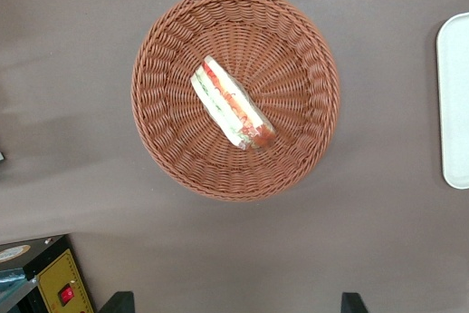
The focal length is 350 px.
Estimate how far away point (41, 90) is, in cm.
54.4
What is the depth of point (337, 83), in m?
0.481
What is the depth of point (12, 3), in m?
0.509
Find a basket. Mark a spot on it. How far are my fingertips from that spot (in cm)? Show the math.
Where the fingertips would meet: at (240, 298), depth ≈ 16.3 cm
Basket: at (261, 39), depth ≈ 50.9 cm
Forward = object depth − fingertip depth = 50.9 − 16.3 = 34.6 cm
Right of the fingertips ≈ 0.4 cm
Down from the fingertips ≈ -26.4 cm
Straight-line distance = √(forward² + right² + down²) = √(34.6² + 0.4² + (-26.4)²) = 43.5 cm
